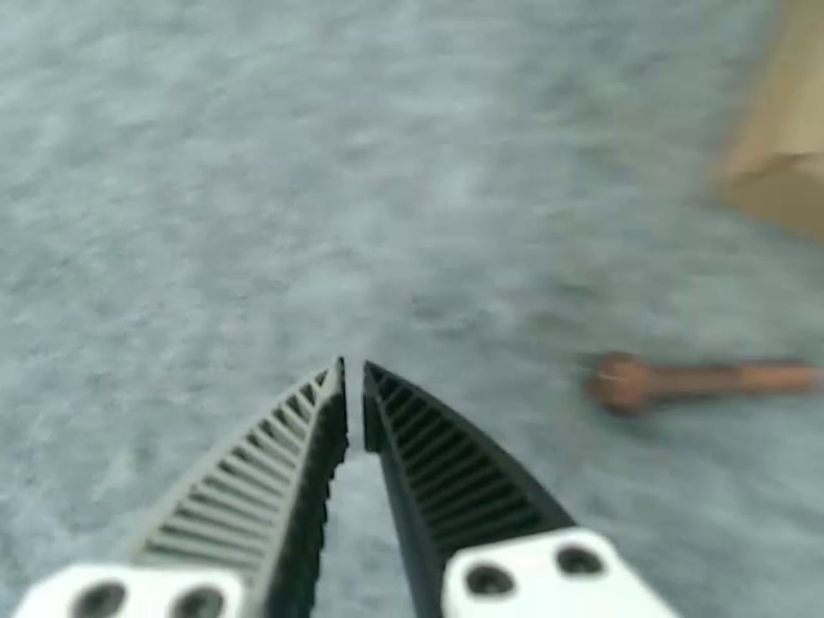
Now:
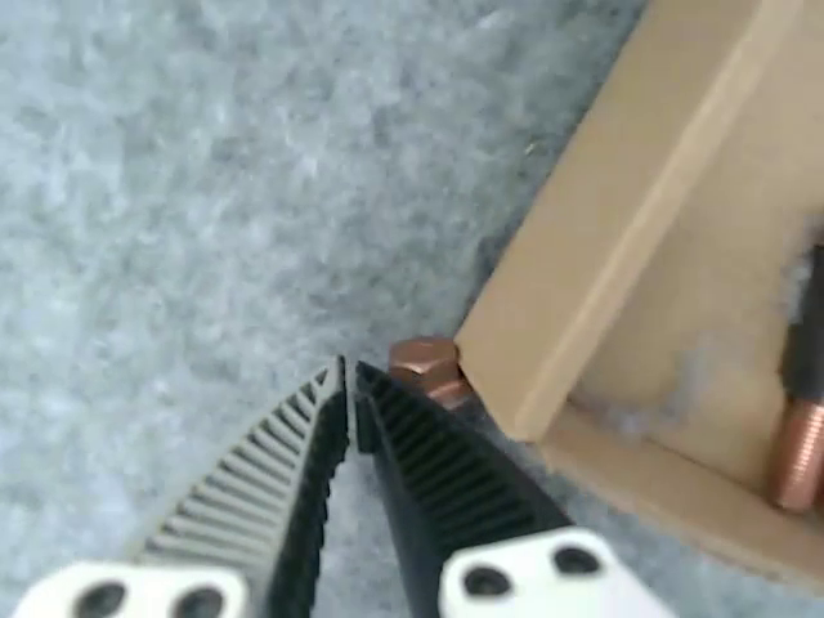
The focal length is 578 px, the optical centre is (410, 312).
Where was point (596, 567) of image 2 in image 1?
on the gripper
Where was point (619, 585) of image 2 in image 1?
on the gripper
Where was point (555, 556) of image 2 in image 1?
on the gripper
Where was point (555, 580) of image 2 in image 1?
on the gripper
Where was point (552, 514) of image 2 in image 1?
on the gripper
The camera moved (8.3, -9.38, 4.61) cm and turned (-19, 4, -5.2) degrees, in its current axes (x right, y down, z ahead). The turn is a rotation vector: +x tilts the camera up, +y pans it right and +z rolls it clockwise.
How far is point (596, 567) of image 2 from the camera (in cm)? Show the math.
Match in image 1: it moves with the camera, so can't triangulate
Estimated depth ~ 7.4 cm
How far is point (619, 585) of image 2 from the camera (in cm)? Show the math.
Match in image 1: it moves with the camera, so can't triangulate
Estimated depth ~ 7.0 cm
